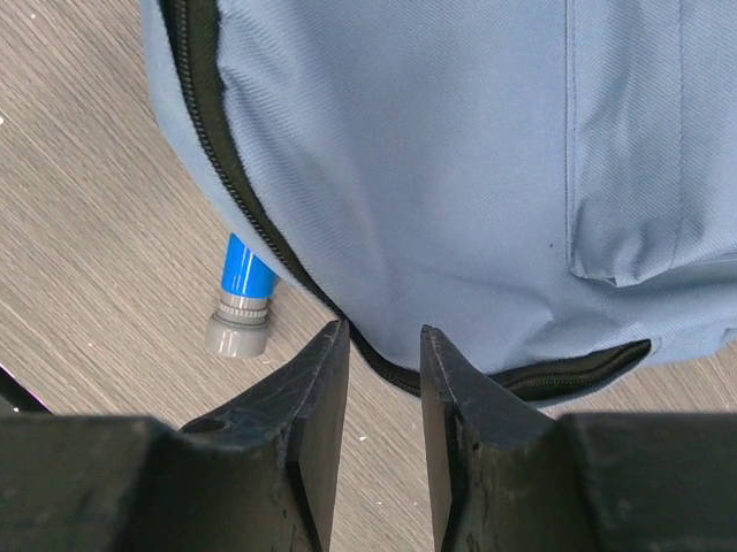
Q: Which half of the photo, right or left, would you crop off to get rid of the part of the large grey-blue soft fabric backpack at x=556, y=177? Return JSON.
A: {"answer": "right"}
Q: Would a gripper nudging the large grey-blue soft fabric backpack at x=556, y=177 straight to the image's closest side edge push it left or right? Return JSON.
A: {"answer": "right"}
